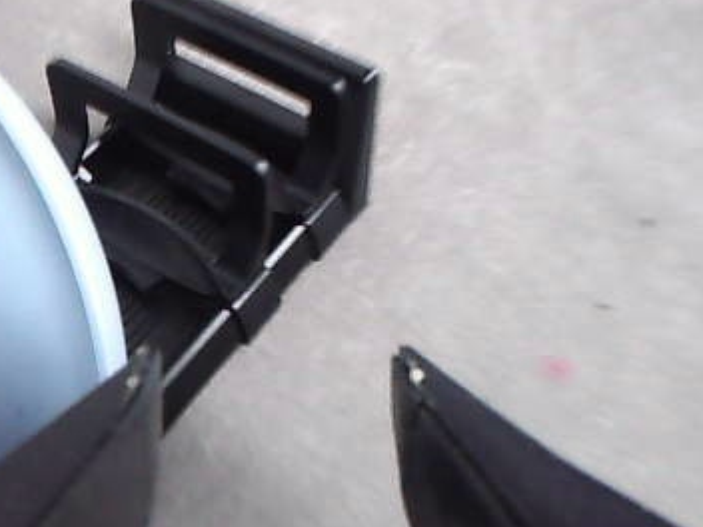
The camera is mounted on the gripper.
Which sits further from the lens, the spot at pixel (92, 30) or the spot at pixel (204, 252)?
spot at pixel (92, 30)
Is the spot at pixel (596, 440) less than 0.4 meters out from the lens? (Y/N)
Y
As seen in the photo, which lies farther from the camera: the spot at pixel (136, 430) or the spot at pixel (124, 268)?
spot at pixel (124, 268)
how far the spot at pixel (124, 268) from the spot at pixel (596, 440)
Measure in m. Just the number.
0.189
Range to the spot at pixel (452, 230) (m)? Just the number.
0.396
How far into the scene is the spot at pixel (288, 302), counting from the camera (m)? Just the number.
0.370
